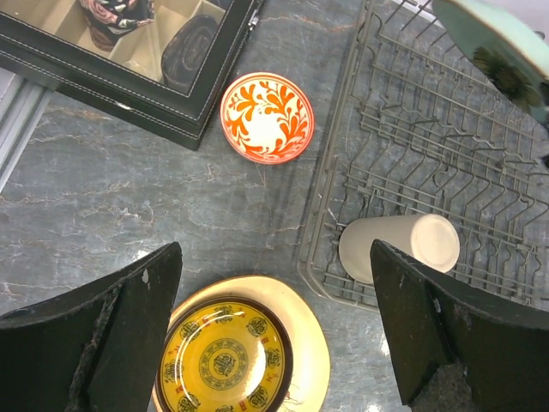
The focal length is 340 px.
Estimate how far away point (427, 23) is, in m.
0.571
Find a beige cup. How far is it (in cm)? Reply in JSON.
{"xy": [425, 236], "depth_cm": 32.9}
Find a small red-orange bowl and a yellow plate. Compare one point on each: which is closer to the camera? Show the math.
Small red-orange bowl: pixel (268, 116), depth ≈ 44.2 cm
Yellow plate: pixel (227, 352), depth ≈ 38.1 cm
Depths: 38.1 < 44.2
Answer: yellow plate
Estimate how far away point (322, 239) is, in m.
0.453
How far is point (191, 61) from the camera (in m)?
0.366
